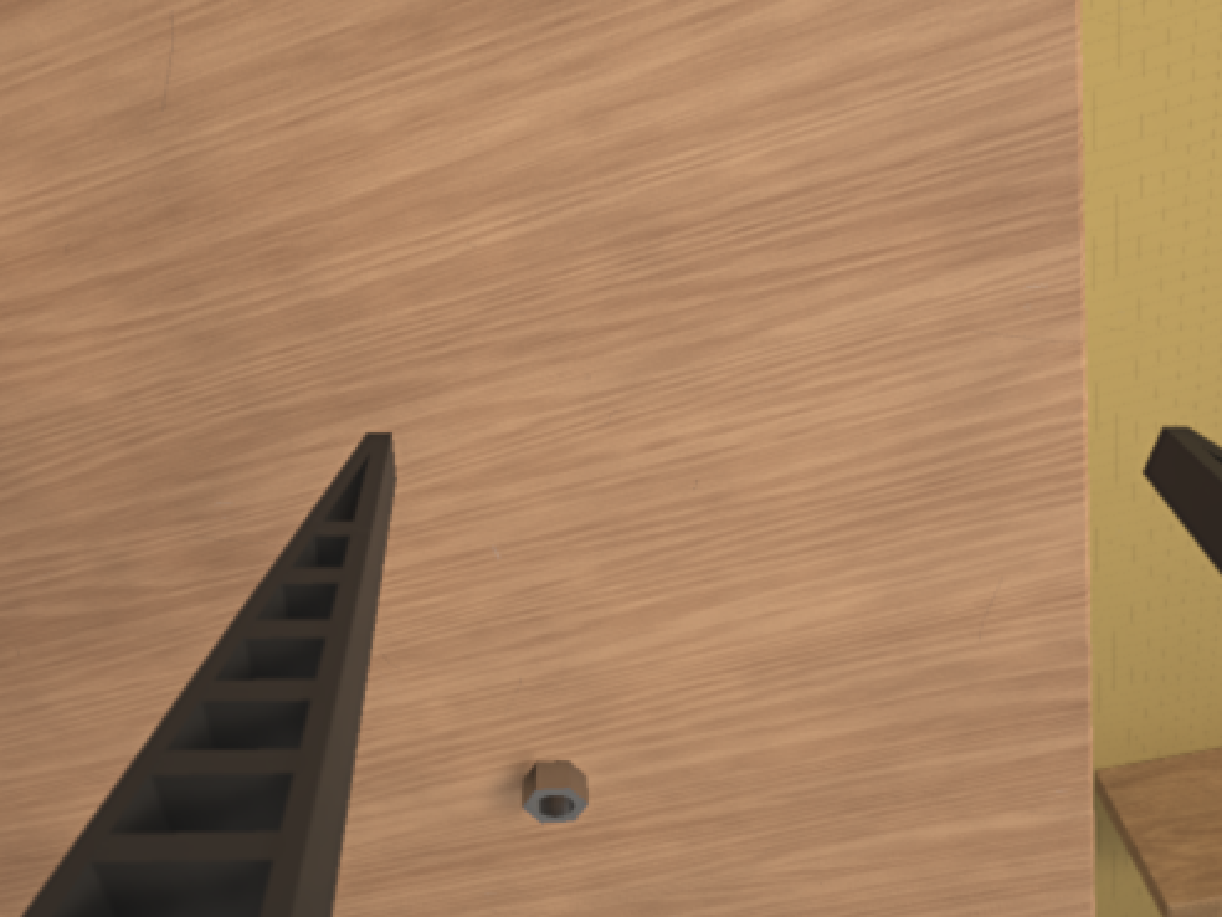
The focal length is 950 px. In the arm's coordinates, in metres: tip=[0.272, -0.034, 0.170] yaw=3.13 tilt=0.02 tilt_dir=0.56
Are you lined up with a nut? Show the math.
Nut: at (555, 791)
Spot straight below the gripper: (673, 148)
Offset right in the image ≈ -0.024 m
Offset up in the image ≈ -0.215 m
Image right, in the arm's axes = (cos(yaw), sin(yaw)) = (cos(3.13), sin(3.13)) = (-1.000, 0.012)
Image up, in the arm's axes = (-sin(yaw), cos(yaw)) = (-0.012, -1.000)
Move = offset right * image right + offset up * image up = -0.024 * (-1.000, 0.012) + (-0.215) * (-0.012, -1.000) = (0.027, 0.215) m
New position = tip + move = (0.272, -0.034) + (0.027, 0.215) = (0.299, 0.181) m
Length of the move = sqrt(0.027^2 + 0.215^2) = 0.217 m
Lined up (within 0.02 m)? 0.217 >= 0.02, so no
